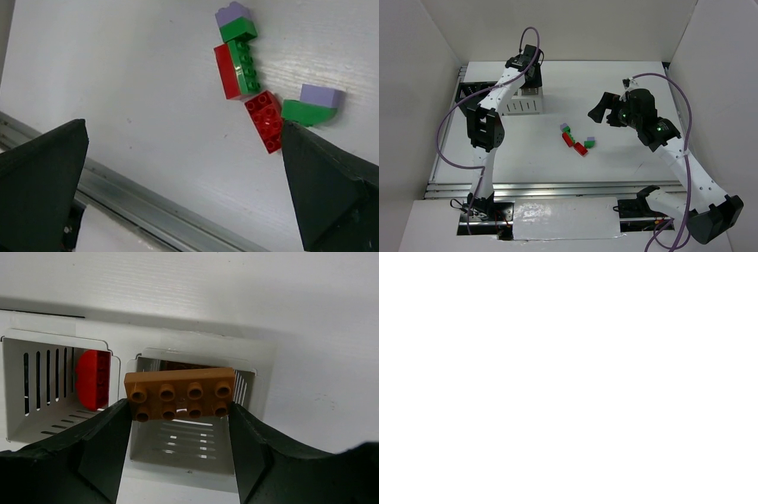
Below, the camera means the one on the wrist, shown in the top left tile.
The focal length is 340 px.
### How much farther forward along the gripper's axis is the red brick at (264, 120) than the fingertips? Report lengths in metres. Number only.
0.128

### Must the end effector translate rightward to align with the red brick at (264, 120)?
Yep

